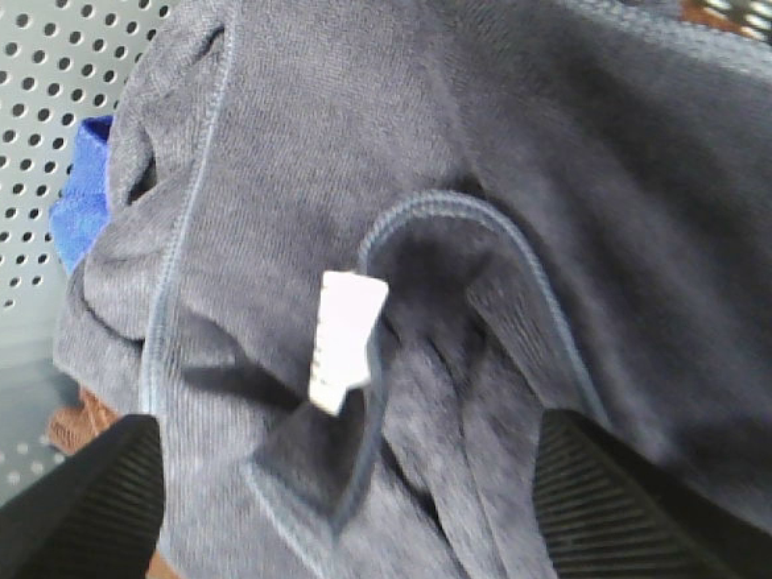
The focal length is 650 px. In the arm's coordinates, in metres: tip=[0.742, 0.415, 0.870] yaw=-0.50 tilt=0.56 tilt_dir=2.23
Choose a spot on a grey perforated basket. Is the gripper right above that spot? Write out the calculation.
Grey perforated basket: pixel (7, 158)
Spot straight below the gripper: (462, 375)
Error right in the image ≈ -0.172 m
Error up in the image ≈ 0.059 m
Image right, in the arm's axes = (cos(yaw), sin(yaw)) = (cos(-0.50), sin(-0.50)) = (0.878, -0.479)
Image up, in the arm's axes = (-sin(yaw), cos(yaw)) = (0.479, 0.878)
Move = error right × image right + error up × image up = -0.172 × (0.878, -0.479) + 0.059 × (0.479, 0.878) = (-0.123, 0.134) m
Goal = tip + move = (0.742, 0.415) + (-0.123, 0.134) = (0.619, 0.549) m
Distance to move = √((-0.123)² + 0.134²) = 0.182 m
Lined up (within 0.02 m)? 0.182 ≥ 0.02, so no
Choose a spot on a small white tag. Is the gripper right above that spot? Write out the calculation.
Small white tag: pixel (345, 335)
Spot straight below the gripper: (462, 375)
Error right in the image ≈ -0.007 m
Error up in the image ≈ 0.021 m
Image right, in the arm's axes = (cos(yaw), sin(yaw)) = (cos(-0.50), sin(-0.50)) = (0.878, -0.479)
Image up, in the arm's axes = (-sin(yaw), cos(yaw)) = (0.479, 0.878)
Move = error right × image right + error up × image up = -0.007 × (0.878, -0.479) + 0.021 × (0.479, 0.878) = (0.004, 0.022) m
Goal = tip + move = (0.742, 0.415) + (0.004, 0.022) = (0.746, 0.437) m
Distance to move = √(0.004² + 0.022²) = 0.022 m
Lined up (within 0.02 m)? 0.022 ≥ 0.02, so no
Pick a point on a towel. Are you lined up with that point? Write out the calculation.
Towel: pixel (322, 173)
Spot straight below the gripper: (462, 375)
Error right in the image ≈ -0.049 m
Error up in the image ≈ 0.055 m
Image right, in the arm's axes = (cos(yaw), sin(yaw)) = (cos(-0.50), sin(-0.50)) = (0.878, -0.479)
Image up, in the arm's axes = (-sin(yaw), cos(yaw)) = (0.479, 0.878)
Move = error right × image right + error up × image up = -0.049 × (0.878, -0.479) + 0.055 × (0.479, 0.878) = (-0.017, 0.072) m
Goal = tip + move = (0.742, 0.415) + (-0.017, 0.072) = (0.725, 0.487) m
Distance to move = √((-0.017)² + 0.072²) = 0.074 m
Lined up (within 0.02 m)? 0.074 ≥ 0.02, so no
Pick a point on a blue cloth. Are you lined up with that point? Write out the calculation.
Blue cloth: pixel (86, 193)
Spot straight below the gripper: (462, 375)
Error right in the image ≈ -0.158 m
Error up in the image ≈ 0.047 m
Image right, in the arm's axes = (cos(yaw), sin(yaw)) = (cos(-0.50), sin(-0.50)) = (0.878, -0.479)
Image up, in the arm's axes = (-sin(yaw), cos(yaw)) = (0.479, 0.878)
Move = error right × image right + error up × image up = -0.158 × (0.878, -0.479) + 0.047 × (0.479, 0.878) = (-0.116, 0.117) m
Goal = tip + move = (0.742, 0.415) + (-0.116, 0.117) = (0.626, 0.532) m
Distance to move = √((-0.116)² + 0.117²) = 0.165 m
Lined up (within 0.02 m)? 0.165 ≥ 0.02, so no
